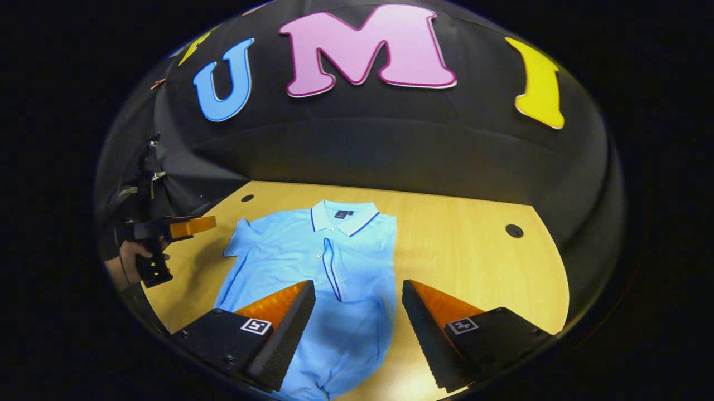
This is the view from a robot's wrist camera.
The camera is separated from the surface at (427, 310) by 90 mm.
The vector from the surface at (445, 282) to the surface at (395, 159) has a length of 335 mm.
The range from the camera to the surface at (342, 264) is 311 mm.
